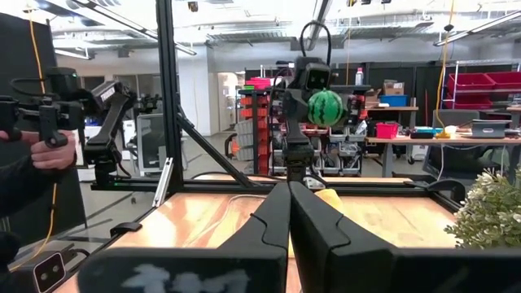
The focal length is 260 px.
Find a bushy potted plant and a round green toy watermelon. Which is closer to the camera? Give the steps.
Bushy potted plant: at (485, 228), depth ≈ 26.9 cm
Round green toy watermelon: at (324, 102), depth ≈ 46.5 cm
Depths: 26.9 < 46.5
Answer: bushy potted plant
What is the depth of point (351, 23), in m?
4.275
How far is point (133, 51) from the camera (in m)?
4.646
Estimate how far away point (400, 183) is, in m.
0.775
